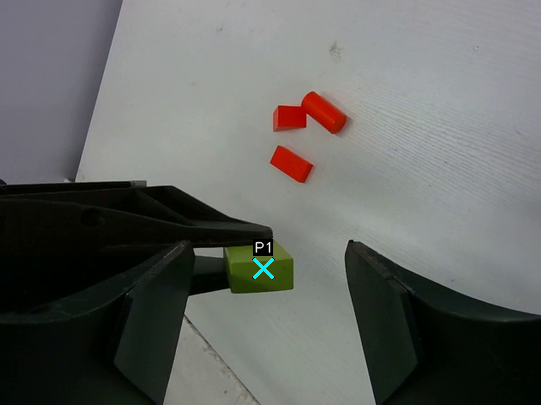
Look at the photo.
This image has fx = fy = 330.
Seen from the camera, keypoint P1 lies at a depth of 133 mm.
